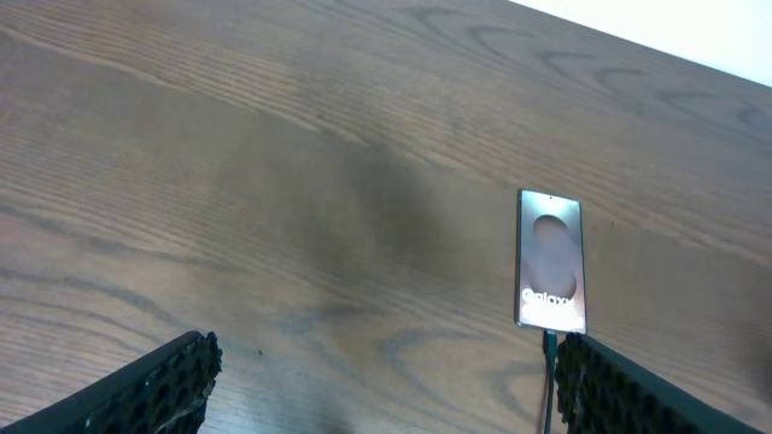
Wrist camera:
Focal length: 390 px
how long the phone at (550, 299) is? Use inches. 6.2 in
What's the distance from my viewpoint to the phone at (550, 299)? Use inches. 16.5 in
